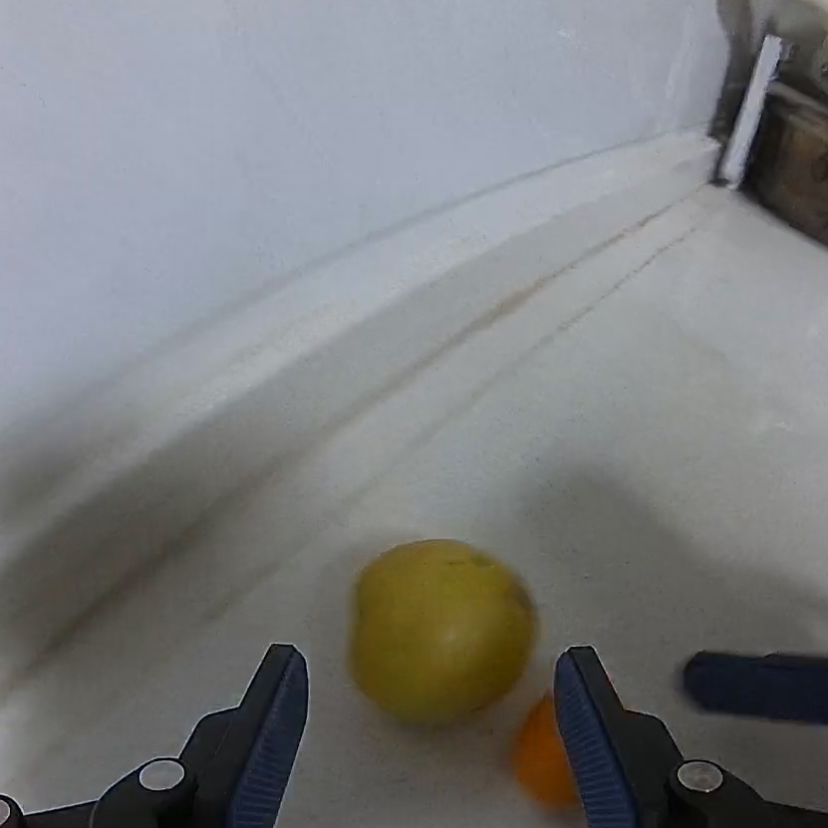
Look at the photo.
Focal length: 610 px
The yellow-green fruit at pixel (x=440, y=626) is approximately 0.04 metres in width.
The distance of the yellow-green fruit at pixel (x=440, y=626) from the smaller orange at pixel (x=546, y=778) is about 0.05 metres.
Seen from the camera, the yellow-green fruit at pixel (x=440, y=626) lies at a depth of 0.14 metres.
